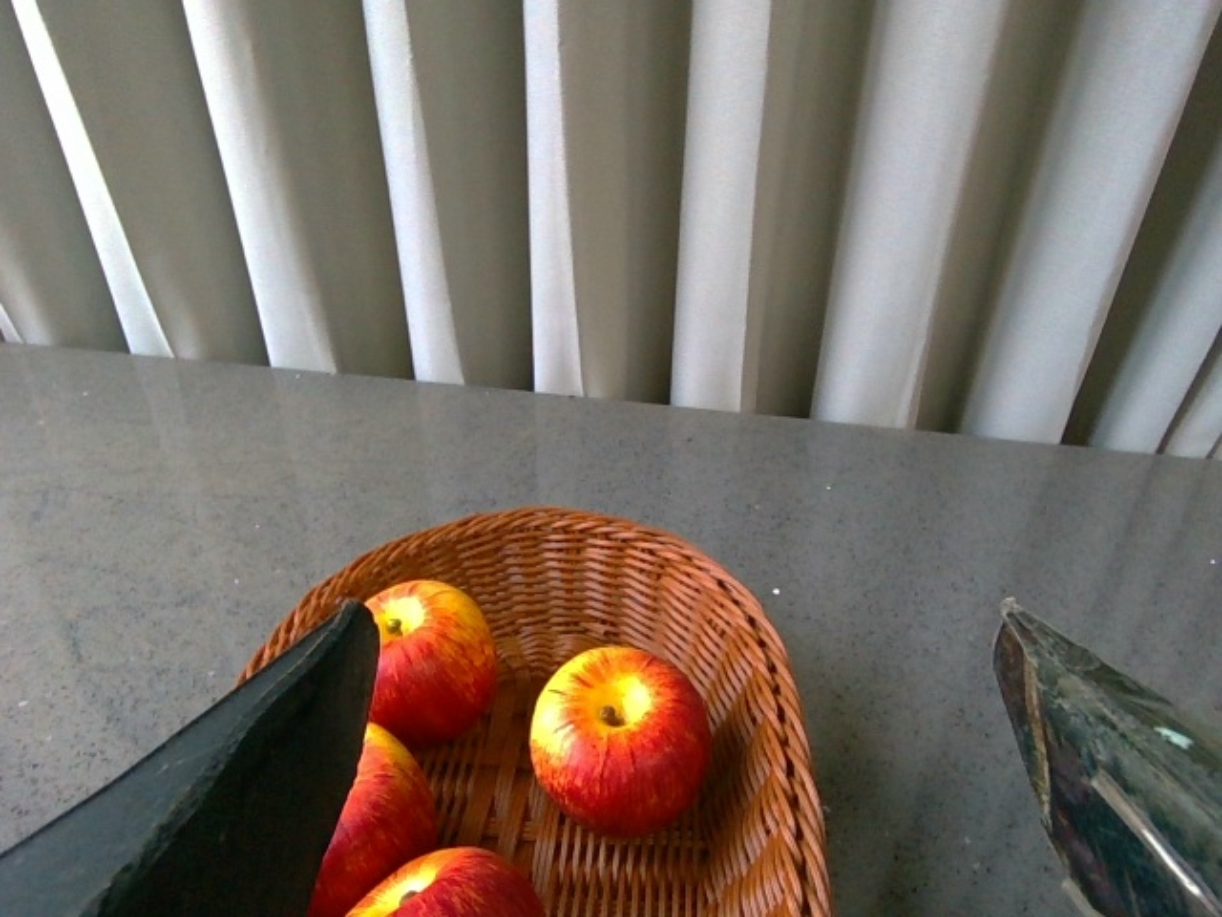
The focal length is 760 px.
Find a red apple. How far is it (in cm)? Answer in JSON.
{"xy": [621, 736], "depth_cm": 28.3}
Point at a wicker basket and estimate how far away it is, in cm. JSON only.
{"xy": [566, 581], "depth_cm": 42.0}
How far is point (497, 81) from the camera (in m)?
0.601
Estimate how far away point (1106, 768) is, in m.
0.078
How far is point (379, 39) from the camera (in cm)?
55.7
